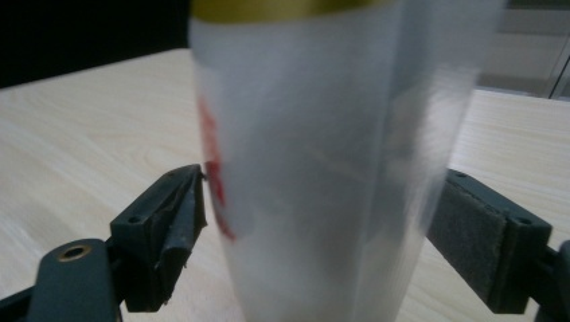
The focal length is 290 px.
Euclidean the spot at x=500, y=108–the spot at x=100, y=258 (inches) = 18
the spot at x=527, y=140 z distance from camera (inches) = 12
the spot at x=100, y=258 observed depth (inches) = 2
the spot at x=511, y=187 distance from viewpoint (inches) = 9
